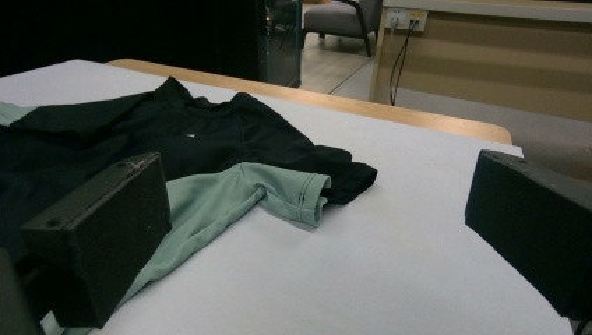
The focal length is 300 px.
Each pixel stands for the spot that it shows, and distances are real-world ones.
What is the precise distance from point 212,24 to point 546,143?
1.947 m

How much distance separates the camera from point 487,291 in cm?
19.8

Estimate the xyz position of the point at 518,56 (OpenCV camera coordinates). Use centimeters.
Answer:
(90.4, -45.2, 121.3)

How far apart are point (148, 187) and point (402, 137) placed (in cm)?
33.9

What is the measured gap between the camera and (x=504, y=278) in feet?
0.676

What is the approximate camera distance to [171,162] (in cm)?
27.0

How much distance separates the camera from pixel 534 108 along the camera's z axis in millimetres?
1274

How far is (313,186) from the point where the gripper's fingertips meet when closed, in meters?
0.130

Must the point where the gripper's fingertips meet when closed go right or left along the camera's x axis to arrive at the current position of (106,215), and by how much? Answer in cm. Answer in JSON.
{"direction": "left", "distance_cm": 5.0}

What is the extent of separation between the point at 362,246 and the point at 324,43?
388.6 centimetres

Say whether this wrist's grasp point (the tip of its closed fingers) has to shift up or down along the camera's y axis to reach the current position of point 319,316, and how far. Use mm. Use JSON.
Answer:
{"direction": "down", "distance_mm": 83}

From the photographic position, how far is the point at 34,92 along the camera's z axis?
48.4 cm

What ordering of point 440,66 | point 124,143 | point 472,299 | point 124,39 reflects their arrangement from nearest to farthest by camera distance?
point 472,299
point 124,143
point 124,39
point 440,66

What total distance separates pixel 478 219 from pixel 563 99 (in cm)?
155.1

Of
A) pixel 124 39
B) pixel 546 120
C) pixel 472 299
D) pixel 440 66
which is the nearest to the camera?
pixel 472 299

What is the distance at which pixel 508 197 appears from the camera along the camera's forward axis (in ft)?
0.257

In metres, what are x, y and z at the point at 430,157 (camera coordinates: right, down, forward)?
(0.150, -0.013, 0.333)

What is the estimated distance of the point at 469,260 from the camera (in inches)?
8.63

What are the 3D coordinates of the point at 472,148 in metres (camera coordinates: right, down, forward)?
(0.205, -0.023, 0.348)

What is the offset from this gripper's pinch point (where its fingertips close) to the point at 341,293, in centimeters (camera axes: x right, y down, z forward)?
(2.1, 7.4, 8.6)

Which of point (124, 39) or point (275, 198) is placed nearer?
point (275, 198)

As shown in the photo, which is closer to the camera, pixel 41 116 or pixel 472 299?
pixel 472 299

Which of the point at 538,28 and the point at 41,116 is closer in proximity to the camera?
the point at 41,116

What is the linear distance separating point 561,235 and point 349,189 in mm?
214

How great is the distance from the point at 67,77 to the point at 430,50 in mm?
1360

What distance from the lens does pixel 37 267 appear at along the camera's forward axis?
0.057 meters

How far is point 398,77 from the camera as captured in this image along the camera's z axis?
1483mm
